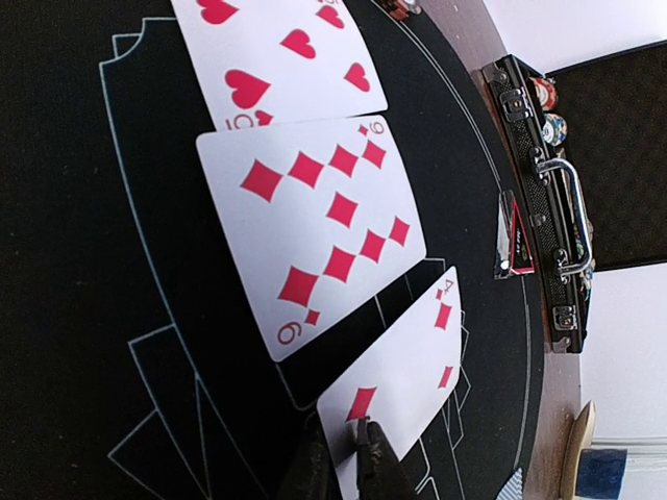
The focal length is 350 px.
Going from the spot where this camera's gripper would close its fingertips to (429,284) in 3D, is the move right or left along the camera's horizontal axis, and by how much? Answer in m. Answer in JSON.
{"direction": "right", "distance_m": 0.037}

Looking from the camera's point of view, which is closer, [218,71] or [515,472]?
[218,71]

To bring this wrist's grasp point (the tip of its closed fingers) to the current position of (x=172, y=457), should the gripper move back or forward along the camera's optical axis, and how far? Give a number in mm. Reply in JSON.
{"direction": "back", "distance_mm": 27}

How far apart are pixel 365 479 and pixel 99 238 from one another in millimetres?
76

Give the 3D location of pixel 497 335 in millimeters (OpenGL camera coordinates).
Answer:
(97, -54, -196)

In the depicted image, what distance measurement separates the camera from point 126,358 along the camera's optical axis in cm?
6.3

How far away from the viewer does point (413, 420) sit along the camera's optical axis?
122 mm

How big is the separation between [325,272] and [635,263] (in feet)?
1.690

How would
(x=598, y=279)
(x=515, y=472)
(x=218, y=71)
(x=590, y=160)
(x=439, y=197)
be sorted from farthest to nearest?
(x=598, y=279), (x=590, y=160), (x=515, y=472), (x=439, y=197), (x=218, y=71)

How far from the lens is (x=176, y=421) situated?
0.222ft

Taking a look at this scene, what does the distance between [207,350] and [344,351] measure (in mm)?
45

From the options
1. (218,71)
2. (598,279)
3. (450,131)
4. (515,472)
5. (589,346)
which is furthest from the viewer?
(589,346)

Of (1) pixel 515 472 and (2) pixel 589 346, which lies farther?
(2) pixel 589 346

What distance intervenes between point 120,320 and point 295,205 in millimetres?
57

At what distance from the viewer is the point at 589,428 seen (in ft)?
1.451

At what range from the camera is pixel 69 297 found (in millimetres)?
56

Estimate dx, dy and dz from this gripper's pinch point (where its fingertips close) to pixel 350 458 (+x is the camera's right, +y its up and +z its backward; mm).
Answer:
(2, -9, -2)

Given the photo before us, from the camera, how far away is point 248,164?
0.297 ft

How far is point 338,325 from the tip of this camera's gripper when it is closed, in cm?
3.4

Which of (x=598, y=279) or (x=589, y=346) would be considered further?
(x=589, y=346)

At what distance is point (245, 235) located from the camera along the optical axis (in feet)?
0.288

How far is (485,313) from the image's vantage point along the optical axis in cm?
18.6

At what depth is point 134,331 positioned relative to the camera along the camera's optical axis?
0.065 meters

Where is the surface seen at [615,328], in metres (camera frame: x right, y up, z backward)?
(0.451, -0.132, -0.443)

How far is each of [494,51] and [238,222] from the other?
15.25 inches

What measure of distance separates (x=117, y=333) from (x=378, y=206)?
94 millimetres

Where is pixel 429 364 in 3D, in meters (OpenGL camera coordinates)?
(0.036, -0.046, -0.131)
